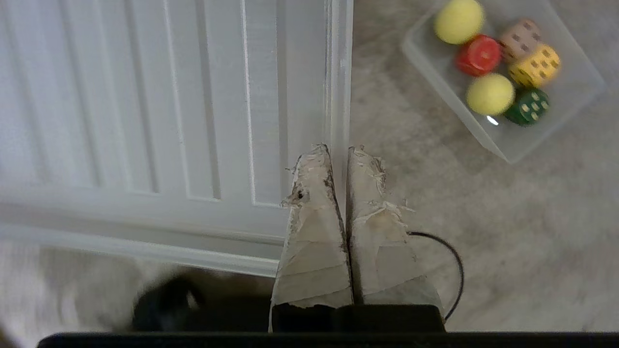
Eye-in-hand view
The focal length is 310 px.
Shifting the red die at x=478, y=58 onto where the yellow die at x=534, y=70 is means going, along the camera's axes, 0.088 metres to the right, 0.017 metres down and 0.002 metres forward.
To be horizontally centred in the photo, the green die at x=529, y=107 would need to move left.
